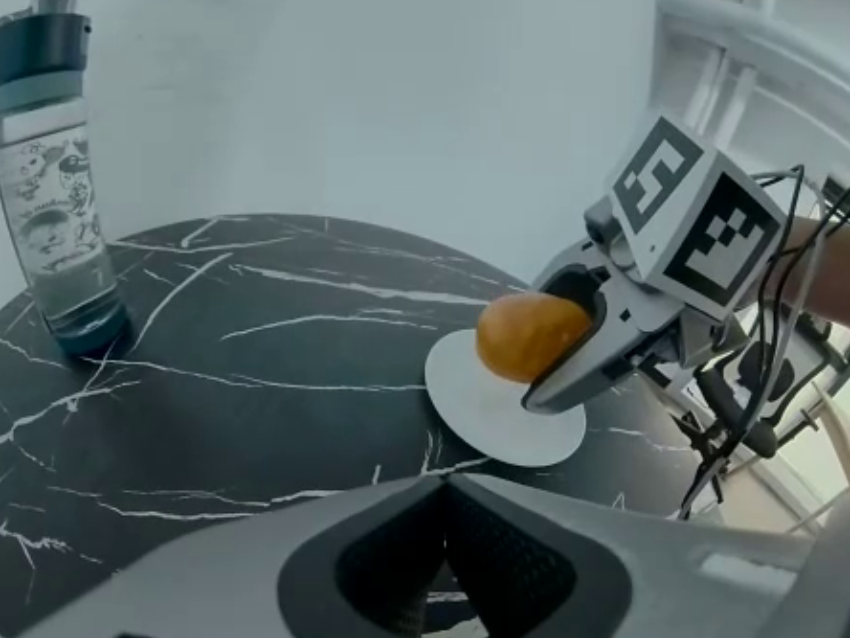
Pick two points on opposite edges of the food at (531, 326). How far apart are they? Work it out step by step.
True size ≈ 7.0 cm
Edges: (488, 367), (562, 297)
Size in the image = √((562 − 488)² + (367 − 297)²) = 102 px
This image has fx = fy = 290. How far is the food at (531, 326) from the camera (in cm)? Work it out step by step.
Depth = focal length × true size / size in the image = 290 × 7.0 / 102 = 19.9 cm
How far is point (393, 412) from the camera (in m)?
0.209
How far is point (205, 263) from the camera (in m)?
0.282
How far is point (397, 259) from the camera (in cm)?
41.9
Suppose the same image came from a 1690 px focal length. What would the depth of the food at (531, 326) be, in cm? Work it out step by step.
Depth = focal length × true size / size in the image = 1690 × 7.0 / 102 = 116.0 cm
